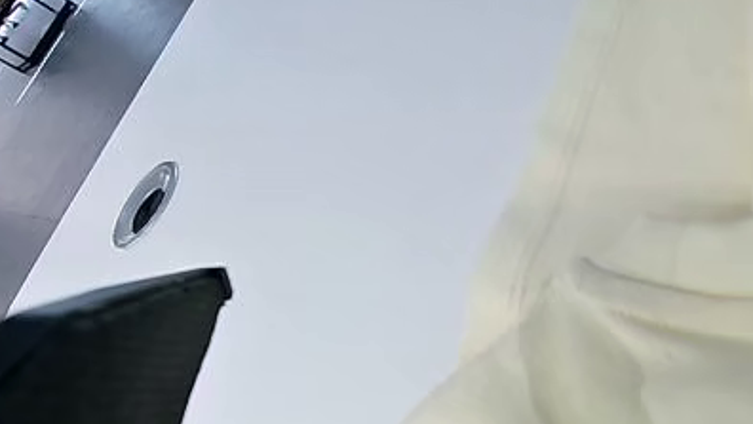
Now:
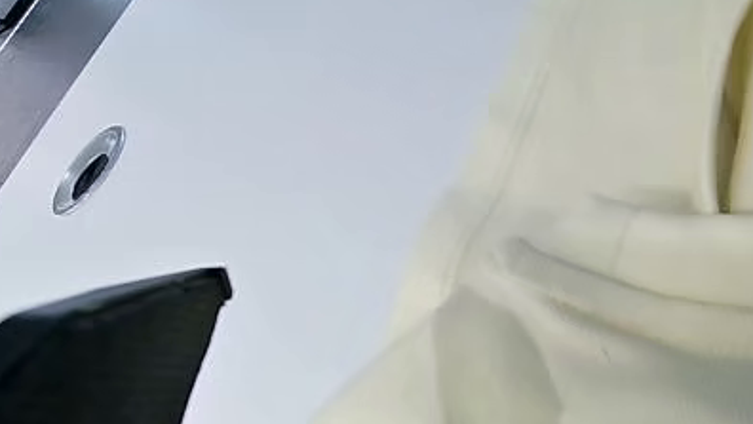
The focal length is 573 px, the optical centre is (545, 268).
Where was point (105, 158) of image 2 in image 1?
[161, 193]
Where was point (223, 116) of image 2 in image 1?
[275, 148]
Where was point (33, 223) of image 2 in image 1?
[94, 257]
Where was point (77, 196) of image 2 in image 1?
[136, 230]
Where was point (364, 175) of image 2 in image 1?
[422, 199]
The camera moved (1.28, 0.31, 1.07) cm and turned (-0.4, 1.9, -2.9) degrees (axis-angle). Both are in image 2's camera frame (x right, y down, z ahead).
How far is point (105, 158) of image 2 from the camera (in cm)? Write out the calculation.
Same point in image 1: (161, 193)
Lens distortion: small
Corrected for the turn = (161, 193) rotated by (0.4, -1.9, 2.9) degrees = (137, 167)
Parallax in x = 137 − 105 = 32 px
Pixels from centre = 137 − 545 = -408 px
Depth = (focal length × move right − pixels from centre × move ahead) ÷ parallax = (573 × 1.28 − (-408) × 1.07) ÷ 32 = (733.44 − (-436.56)) ÷ 32 = 1170 ÷ 32 = 36.6 cm
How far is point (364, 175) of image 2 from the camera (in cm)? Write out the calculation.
Same point in image 1: (422, 199)
Lens distortion: small
Corrected for the turn = (422, 199) rotated by (0.4, -1.9, 2.9) degrees = (406, 188)
Parallax in x = 406 − 364 = 42 px
Pixels from centre = 406 − 545 = -139 px
Depth = (focal length × move right − pixels from centre × move ahead) ÷ parallax = (573 × 1.28 − (-139) × 1.07) ÷ 42 = (733.44 − (-148.73)) ÷ 42 = 882.17 ÷ 42 = 21.0 cm
